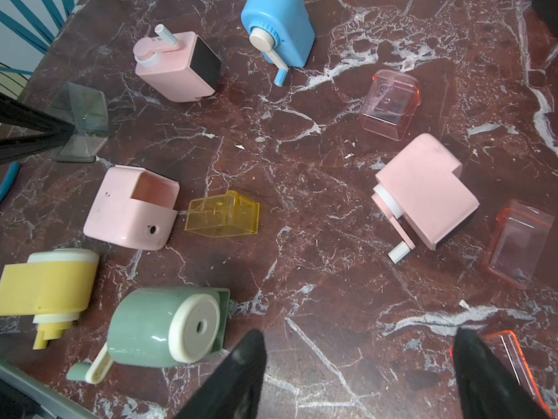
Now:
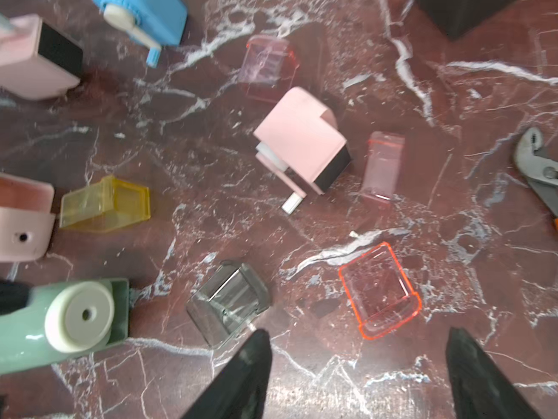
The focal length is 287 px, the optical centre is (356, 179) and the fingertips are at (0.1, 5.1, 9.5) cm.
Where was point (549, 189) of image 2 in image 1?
out of view
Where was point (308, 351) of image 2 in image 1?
out of view
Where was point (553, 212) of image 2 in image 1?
out of view
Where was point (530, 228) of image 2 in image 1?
out of view
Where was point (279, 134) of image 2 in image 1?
[406, 183]
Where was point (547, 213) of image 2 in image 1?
out of view
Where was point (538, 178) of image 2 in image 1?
out of view
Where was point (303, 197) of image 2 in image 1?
[412, 249]
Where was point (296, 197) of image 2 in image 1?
[405, 248]
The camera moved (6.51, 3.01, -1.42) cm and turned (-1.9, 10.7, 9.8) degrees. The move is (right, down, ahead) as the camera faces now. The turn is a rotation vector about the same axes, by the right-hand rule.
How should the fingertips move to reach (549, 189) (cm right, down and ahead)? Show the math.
Match in image 1: out of view, so can't triangulate
Depth: about 27.5 cm
Right of the camera: about 18.5 cm
Down from the camera: about 0.8 cm
From the fingertips = (right, down, depth) - fingertips = (18.5, 0.8, 27.5) - (0.1, 5.1, 9.5) = (18.4, -4.3, 18.0) cm
Between the fingers? no
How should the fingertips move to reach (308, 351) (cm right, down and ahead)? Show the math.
Match in image 1: out of view, so can't triangulate
Depth: about 26.6 cm
Right of the camera: about -4.5 cm
Down from the camera: about 14.8 cm
From the fingertips = (right, down, depth) - fingertips = (-4.5, 14.8, 26.6) - (0.1, 5.1, 9.5) = (-4.6, 9.7, 17.1) cm
Between the fingers? no
